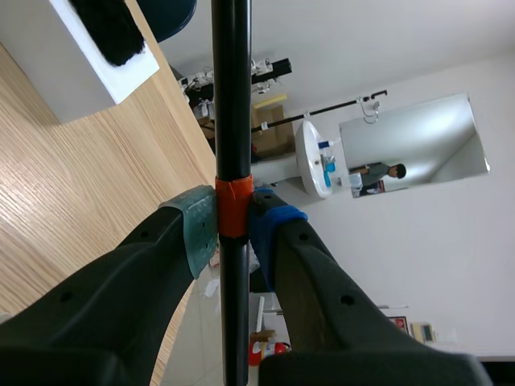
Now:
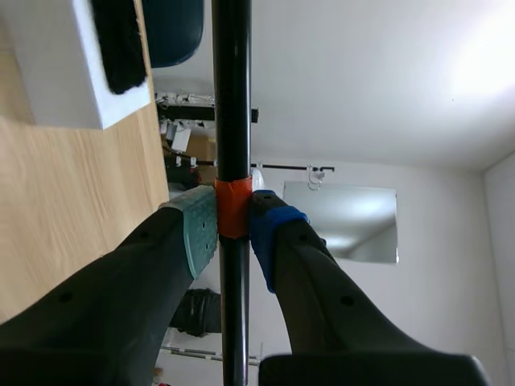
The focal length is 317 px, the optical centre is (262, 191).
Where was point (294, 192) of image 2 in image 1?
[352, 132]
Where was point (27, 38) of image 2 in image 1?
[17, 38]
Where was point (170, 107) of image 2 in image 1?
[202, 87]
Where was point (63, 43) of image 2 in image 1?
[46, 29]
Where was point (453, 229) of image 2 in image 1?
out of view
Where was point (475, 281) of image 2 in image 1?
out of view
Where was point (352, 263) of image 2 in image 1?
[436, 188]
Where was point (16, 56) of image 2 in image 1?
[18, 62]
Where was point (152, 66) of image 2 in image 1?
[157, 39]
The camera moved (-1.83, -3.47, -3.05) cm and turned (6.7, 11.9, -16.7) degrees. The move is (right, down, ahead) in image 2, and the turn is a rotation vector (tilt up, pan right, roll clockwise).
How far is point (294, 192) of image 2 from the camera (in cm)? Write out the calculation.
Same point in image 1: (352, 132)
Lens distortion: small
With the camera's turn undone = (352, 132) rotated by (-6.7, -11.9, 16.7) degrees = (291, 188)
Shift in y = 188 − 192 = -4 px, too small to triangulate
Estimated depth ≈ 274.3 cm
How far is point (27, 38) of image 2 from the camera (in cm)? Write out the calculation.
Same point in image 1: (17, 38)
Lens distortion: small
With the camera's turn undone = (17, 38) rotated by (-6.7, -11.9, 16.7) degrees = (-25, -22)
Shift in y = -22 − 38 = -60 px
Pixels from centre = -22 − 191 = -213 px
Depth = (focal length × move down − pixels from centre × move ahead) ÷ shift = (317 × (-3.47) − (-213) × (-3.05)) ÷ (-60) = (-1099.99 − 649.65) ÷ (-60) = -1749.64 ÷ (-60) = 29.2 cm
